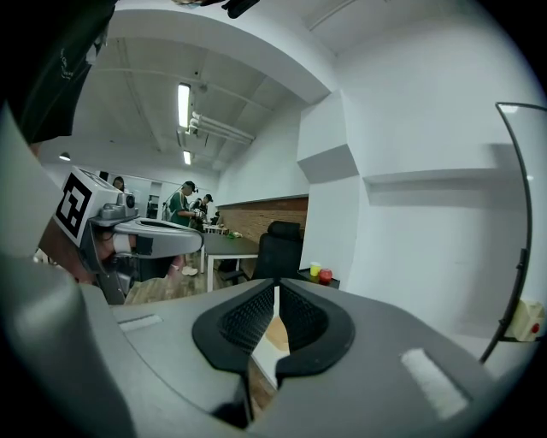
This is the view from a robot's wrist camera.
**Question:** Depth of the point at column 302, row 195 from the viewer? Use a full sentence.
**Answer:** From where the picture was taken, the point at column 302, row 195 is about 1176 millimeters away.

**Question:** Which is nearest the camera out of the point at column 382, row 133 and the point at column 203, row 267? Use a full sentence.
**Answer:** The point at column 382, row 133 and the point at column 203, row 267 differ in depth, and the closer of them is the point at column 382, row 133.

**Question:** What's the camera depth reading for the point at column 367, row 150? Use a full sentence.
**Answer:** The scene depth at the point at column 367, row 150 is 645 millimeters.

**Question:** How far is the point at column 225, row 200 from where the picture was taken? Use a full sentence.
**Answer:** From the lens, the point at column 225, row 200 is about 3850 millimeters away.

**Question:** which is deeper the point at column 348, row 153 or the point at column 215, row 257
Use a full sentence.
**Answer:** Between the point at column 348, row 153 and the point at column 215, row 257, the greater distance from the camera belongs to the point at column 215, row 257.

